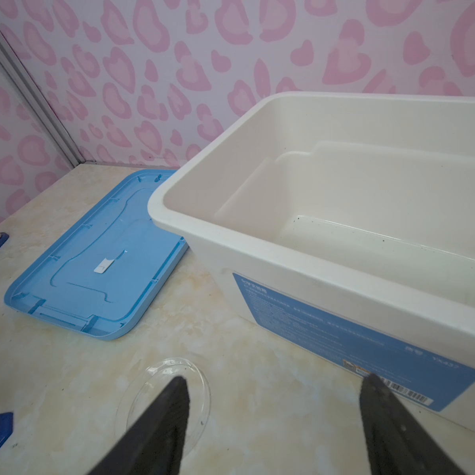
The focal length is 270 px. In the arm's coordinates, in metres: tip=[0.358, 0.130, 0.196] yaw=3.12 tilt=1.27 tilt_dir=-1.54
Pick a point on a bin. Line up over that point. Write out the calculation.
Bin: pixel (305, 263)
Where the gripper would land: (307, 472)
Offset right in the picture: about 0.019 m
Offset up in the picture: about 0.065 m
Picture right, in the arm's axes = (cos(yaw), sin(yaw)) = (cos(3.12), sin(3.12)) = (-1.000, 0.022)
Picture up, in the arm's axes = (-sin(yaw), cos(yaw)) = (-0.022, -1.000)
Move = offset right * picture right + offset up * picture up = 0.019 * (-1.000, 0.022) + 0.065 * (-0.022, -1.000) = (-0.020, -0.065) m
Goal = tip + move = (0.358, 0.130) + (-0.020, -0.065) = (0.338, 0.065) m
Length of the move = sqrt((-0.020)^2 + (-0.065)^2) = 0.068 m
Lined up before moving (within 0.02 m)? 0.068 >= 0.02, so no
